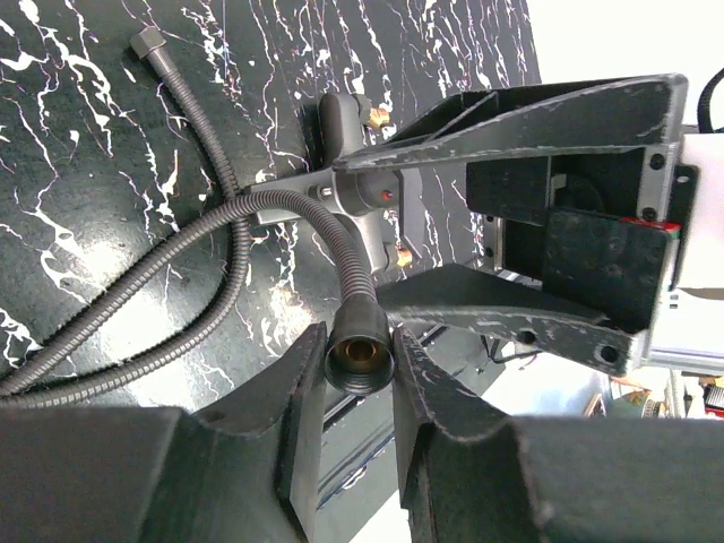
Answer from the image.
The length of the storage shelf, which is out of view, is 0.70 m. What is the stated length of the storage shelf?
The stated length of the storage shelf is 0.70 m.
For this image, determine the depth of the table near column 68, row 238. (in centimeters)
28
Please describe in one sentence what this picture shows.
A dark gripper holds one end of a ribbed grey hose above a black surface with white veining, while another dark mechanical gripper is positioned beside a fixture with brass-coloured fittings.
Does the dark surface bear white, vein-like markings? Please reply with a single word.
Yes
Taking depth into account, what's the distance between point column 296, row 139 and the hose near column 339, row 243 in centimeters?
22
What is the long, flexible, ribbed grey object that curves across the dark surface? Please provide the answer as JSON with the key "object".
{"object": "hose"}
